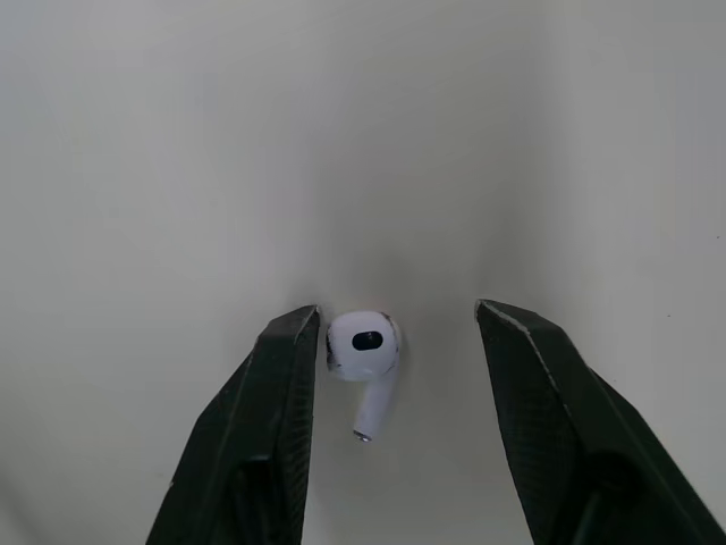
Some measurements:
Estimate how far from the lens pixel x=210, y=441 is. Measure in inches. 2.5 inches.
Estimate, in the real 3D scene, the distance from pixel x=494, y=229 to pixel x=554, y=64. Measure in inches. 1.5 inches.
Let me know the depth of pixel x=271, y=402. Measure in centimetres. 6.6 centimetres.
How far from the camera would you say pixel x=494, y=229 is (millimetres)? 103 millimetres.
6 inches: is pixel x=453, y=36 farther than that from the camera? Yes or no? No.
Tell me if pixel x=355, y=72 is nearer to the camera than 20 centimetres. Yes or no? Yes.
